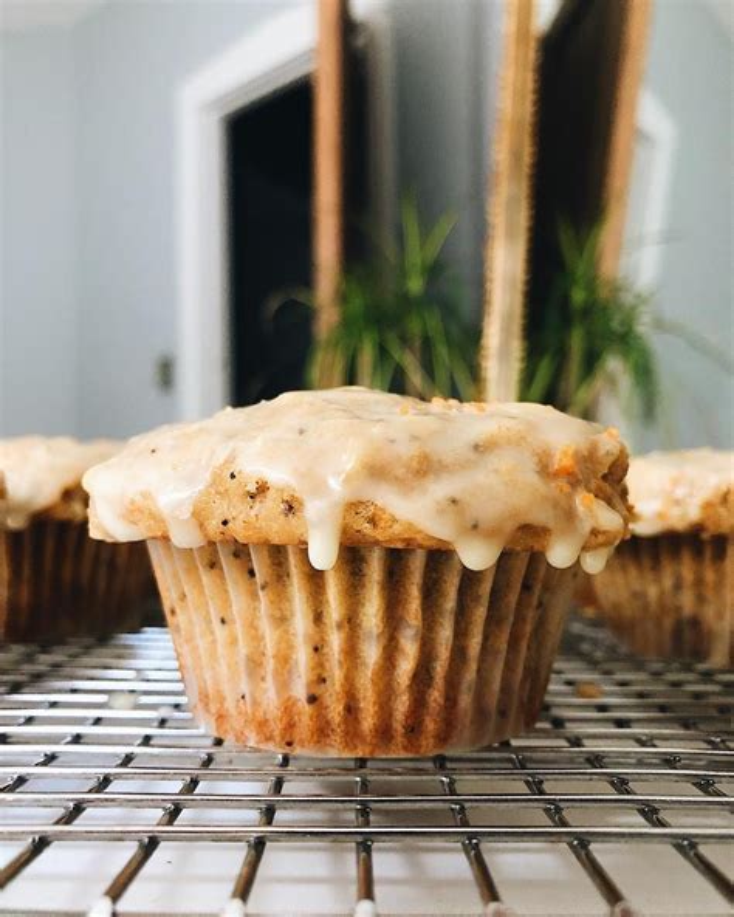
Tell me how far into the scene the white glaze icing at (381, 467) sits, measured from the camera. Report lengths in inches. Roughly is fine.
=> Its depth is about 8in.
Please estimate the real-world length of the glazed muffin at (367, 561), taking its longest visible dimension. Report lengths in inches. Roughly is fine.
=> around 3in
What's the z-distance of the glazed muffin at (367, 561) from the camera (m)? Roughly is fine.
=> Estimated at 0.21m.
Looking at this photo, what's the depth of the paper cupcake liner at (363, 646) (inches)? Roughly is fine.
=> Its depth is about 9in.
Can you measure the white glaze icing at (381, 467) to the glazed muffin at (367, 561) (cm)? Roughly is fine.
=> That's roughly 2cm.
